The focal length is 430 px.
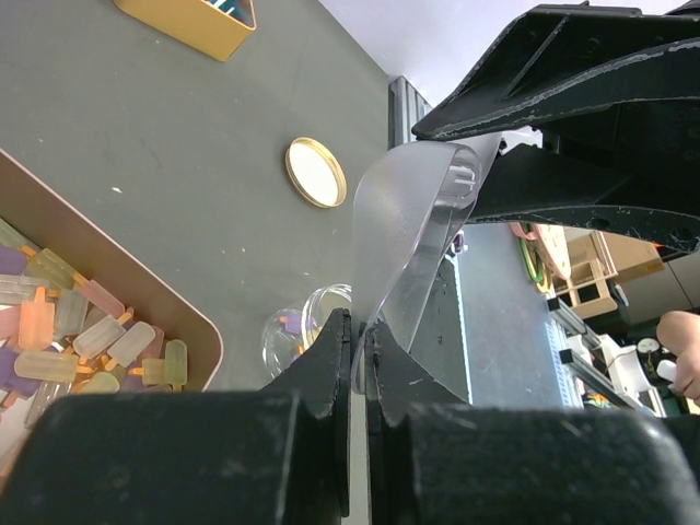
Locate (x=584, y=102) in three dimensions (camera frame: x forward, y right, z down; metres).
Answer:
(0.157, 0.085, -0.060)

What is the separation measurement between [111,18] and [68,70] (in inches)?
3.15

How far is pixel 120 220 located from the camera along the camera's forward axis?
0.295 m

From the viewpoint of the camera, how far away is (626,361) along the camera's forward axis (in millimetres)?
1041

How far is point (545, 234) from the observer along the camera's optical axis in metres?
0.937

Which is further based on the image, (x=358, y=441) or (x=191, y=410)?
(x=358, y=441)

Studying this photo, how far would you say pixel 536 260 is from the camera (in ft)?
3.155

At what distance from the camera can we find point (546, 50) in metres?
0.168

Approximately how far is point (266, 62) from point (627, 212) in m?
0.439

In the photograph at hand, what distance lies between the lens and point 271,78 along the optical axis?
1.624ft

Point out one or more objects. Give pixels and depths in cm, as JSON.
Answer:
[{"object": "candies", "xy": [77, 339], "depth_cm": 23.5}]

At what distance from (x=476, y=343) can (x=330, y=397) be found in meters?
0.583

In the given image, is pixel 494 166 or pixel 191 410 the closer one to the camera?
pixel 191 410

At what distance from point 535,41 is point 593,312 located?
379.6cm

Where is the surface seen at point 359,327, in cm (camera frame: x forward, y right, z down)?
(12.2, 0.1, 1.8)

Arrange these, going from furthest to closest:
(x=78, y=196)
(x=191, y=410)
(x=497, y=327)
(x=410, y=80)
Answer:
1. (x=410, y=80)
2. (x=497, y=327)
3. (x=78, y=196)
4. (x=191, y=410)

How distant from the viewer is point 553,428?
32 millimetres

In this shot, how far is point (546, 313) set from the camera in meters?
0.921
